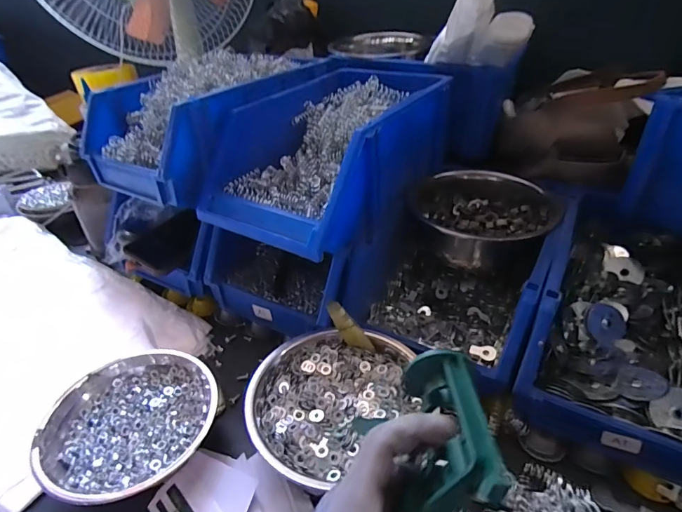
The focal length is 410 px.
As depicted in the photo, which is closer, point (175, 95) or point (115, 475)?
point (115, 475)

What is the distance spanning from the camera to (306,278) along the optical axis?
0.591 metres

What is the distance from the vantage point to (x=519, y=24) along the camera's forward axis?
55.2 centimetres

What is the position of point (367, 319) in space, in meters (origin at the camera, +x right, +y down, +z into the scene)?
(0.034, 0.083, 0.539)

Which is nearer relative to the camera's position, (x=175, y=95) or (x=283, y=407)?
(x=283, y=407)

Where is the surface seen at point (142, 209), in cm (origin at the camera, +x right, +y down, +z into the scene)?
(-30.8, -7.2, 64.3)

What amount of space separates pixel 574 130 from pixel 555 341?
0.302 metres

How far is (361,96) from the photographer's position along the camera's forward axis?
59.7 centimetres

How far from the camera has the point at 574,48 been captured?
2.556ft

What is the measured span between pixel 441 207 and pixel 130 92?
48.5 centimetres

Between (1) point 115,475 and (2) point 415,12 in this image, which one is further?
(2) point 415,12

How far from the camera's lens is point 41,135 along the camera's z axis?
96.6 cm

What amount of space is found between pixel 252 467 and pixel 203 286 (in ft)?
0.889

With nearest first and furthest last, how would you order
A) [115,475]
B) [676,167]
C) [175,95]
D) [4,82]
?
[115,475] < [676,167] < [175,95] < [4,82]

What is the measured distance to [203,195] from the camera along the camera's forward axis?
1.719 ft

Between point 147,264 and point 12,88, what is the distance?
33.03 inches

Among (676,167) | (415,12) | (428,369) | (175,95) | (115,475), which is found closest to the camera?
(428,369)

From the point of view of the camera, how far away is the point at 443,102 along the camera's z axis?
1.927 feet

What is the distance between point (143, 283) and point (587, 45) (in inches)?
35.22

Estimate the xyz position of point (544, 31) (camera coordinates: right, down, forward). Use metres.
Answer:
(0.386, -0.428, 0.791)

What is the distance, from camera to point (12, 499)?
40.1 cm

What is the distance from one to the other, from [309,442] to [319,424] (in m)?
0.020

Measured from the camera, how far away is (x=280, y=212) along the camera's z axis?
49.1 cm
